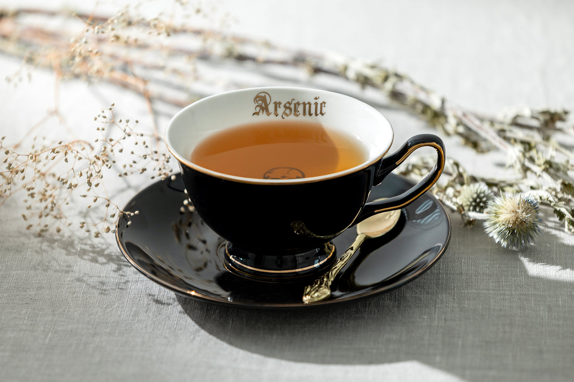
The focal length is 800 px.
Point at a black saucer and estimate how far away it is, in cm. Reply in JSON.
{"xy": [210, 275], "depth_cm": 35.1}
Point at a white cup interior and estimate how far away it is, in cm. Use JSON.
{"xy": [246, 106], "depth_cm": 39.6}
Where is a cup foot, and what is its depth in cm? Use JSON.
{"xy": [278, 263], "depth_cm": 35.4}
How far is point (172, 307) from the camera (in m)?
0.348
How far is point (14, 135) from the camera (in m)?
0.505
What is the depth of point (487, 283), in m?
0.360
